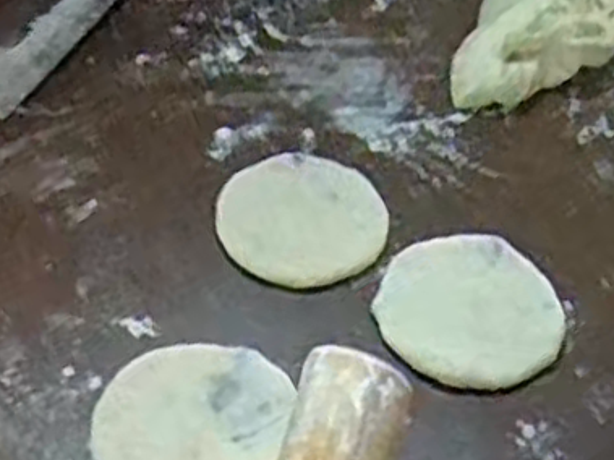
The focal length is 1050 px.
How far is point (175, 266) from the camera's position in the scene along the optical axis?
0.607 metres

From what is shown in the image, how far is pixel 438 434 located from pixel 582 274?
14.6 centimetres

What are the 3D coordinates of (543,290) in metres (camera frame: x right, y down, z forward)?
(0.134, 0.034, 0.596)

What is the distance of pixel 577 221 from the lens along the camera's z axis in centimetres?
64.7

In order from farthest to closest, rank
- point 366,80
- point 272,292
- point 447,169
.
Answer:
point 366,80, point 447,169, point 272,292

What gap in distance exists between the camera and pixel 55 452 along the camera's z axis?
514 millimetres

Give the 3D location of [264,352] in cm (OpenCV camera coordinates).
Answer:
(-2.3, 6.6, 56.8)

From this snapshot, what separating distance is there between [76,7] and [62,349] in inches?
13.03

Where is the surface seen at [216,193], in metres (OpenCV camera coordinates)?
(-0.056, -0.023, 0.649)

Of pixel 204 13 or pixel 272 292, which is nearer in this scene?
pixel 272 292

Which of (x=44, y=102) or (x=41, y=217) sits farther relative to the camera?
(x=44, y=102)

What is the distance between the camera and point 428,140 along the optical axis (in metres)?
0.702

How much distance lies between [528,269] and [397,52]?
23.2 cm

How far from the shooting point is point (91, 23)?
2.568 feet

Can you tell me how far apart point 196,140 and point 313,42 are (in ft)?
0.452

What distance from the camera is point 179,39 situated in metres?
0.771

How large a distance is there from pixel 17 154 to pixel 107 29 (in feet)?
0.489

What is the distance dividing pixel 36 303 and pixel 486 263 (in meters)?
0.256

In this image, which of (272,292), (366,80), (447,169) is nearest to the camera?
(272,292)

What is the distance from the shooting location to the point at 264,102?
2.371 feet

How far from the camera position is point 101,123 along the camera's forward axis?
0.699 m

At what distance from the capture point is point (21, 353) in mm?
557
